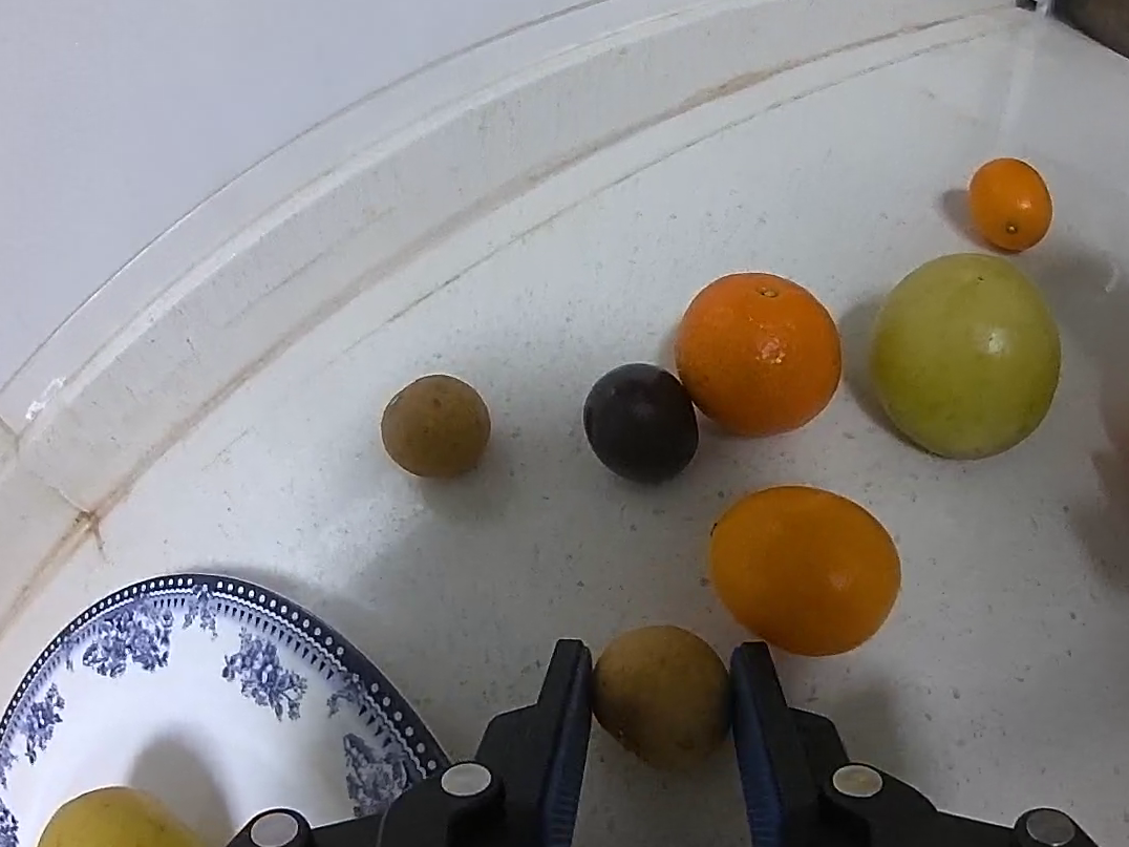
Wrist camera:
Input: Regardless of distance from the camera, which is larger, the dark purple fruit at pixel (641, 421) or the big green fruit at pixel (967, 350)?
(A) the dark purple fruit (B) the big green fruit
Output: (B) the big green fruit
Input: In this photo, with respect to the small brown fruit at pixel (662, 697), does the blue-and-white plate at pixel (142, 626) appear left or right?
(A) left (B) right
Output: (A) left
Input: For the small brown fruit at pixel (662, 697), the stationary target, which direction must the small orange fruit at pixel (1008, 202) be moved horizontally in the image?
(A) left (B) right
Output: (A) left
